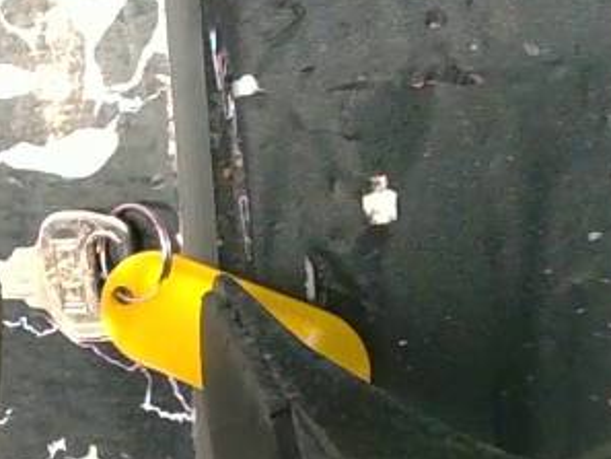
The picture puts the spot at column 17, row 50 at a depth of 0.161 m.
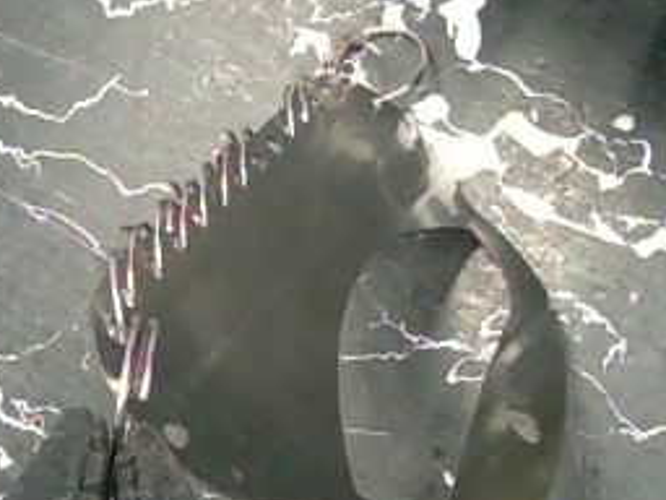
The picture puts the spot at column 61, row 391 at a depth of 0.294 m.
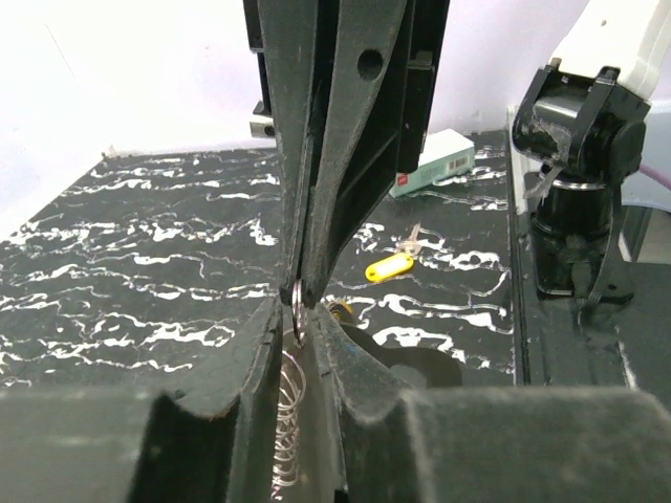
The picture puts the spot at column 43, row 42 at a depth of 0.726 m.
